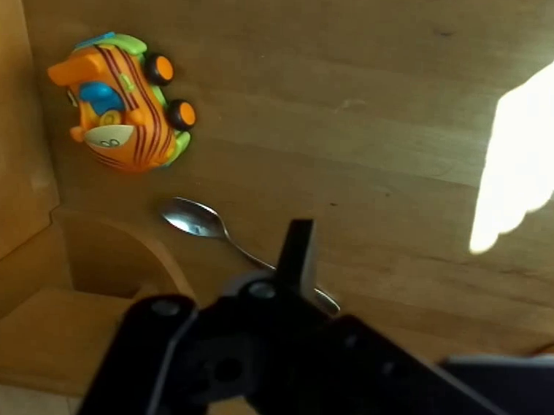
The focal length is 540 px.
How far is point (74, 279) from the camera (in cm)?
59.1
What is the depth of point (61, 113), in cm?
52.1
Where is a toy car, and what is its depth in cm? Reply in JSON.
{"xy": [129, 109], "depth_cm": 44.5}
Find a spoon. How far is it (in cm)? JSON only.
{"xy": [195, 217], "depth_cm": 53.1}
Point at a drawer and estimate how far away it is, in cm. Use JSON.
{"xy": [31, 338], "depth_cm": 36.0}
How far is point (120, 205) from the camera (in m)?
0.555
